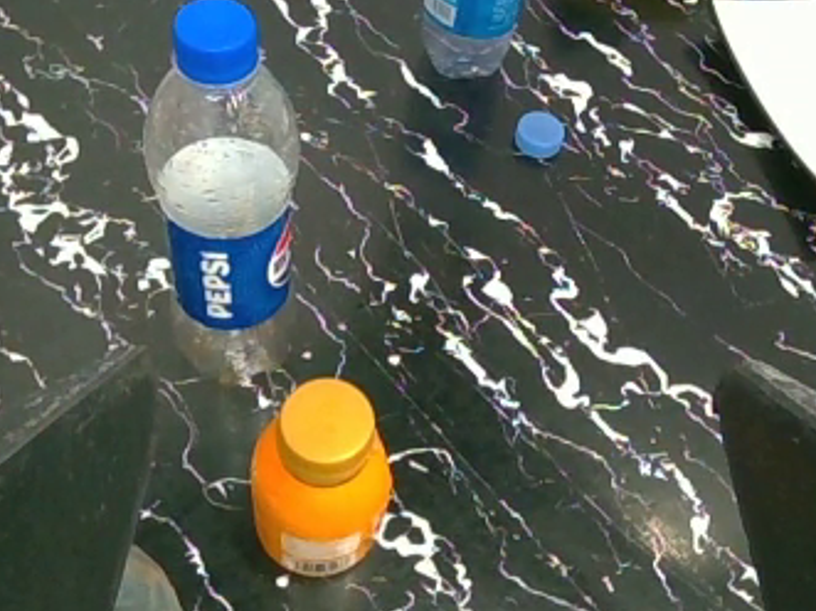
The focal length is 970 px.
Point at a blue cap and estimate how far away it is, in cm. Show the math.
Position in the image: (215, 30)
Edges: (173, 41), (257, 41)
Size in pixels = 257 - 173 = 84 px
True size ~ 2.9 cm
Distance = focal length * true size / size in pixels = 970 * 2.9 / 84 = 33.5 cm
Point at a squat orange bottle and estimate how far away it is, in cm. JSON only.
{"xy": [319, 464], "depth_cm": 38.2}
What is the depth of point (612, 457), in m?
0.53
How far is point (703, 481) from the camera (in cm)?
53.1
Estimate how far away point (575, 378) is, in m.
0.56
